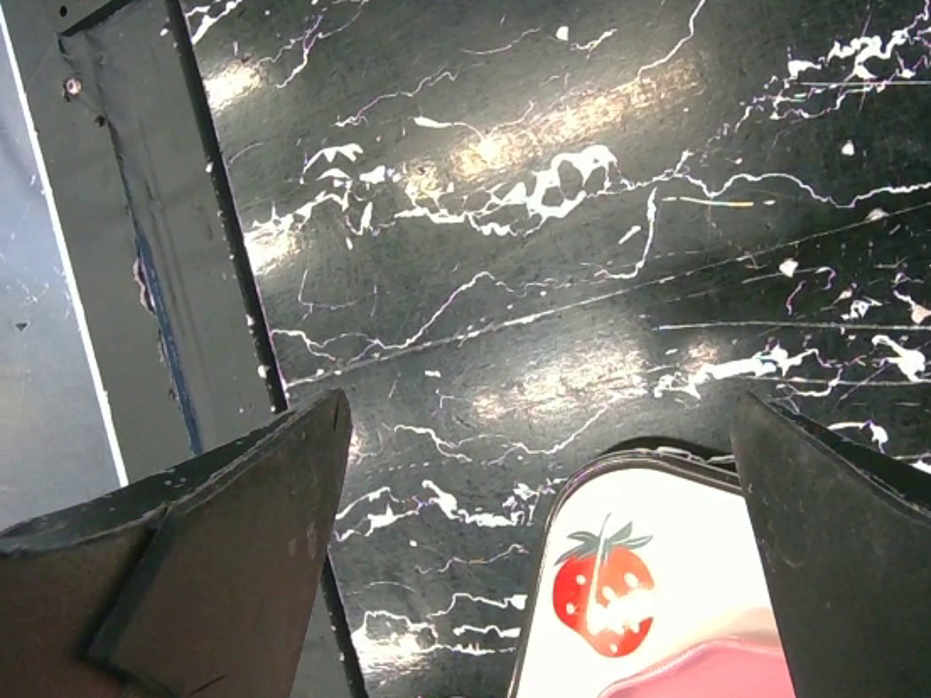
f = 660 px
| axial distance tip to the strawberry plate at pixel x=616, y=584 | 0.015 m |
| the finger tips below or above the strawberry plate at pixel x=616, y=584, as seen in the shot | Above |
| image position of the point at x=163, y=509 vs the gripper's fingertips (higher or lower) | Lower |
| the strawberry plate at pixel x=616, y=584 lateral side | Right |
